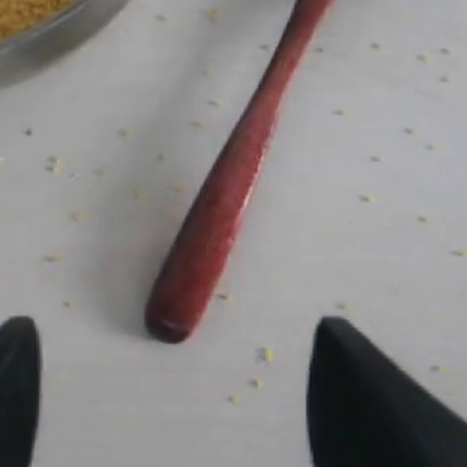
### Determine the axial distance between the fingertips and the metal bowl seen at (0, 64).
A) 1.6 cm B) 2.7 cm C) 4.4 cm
C

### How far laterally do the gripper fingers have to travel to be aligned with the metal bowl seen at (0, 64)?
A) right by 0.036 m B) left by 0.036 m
B

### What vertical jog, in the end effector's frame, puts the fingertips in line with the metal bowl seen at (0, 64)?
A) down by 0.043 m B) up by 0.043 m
B

